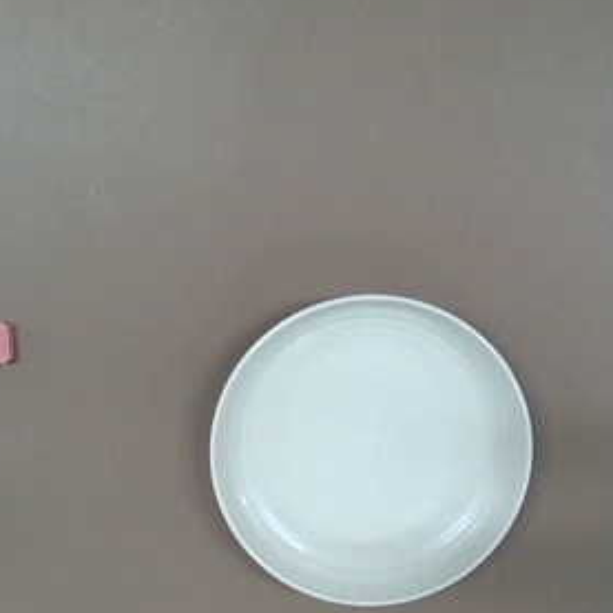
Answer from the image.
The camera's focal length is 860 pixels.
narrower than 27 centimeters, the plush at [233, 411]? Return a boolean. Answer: I can't see the plush here.
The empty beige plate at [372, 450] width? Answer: Around 20.0 centimeters
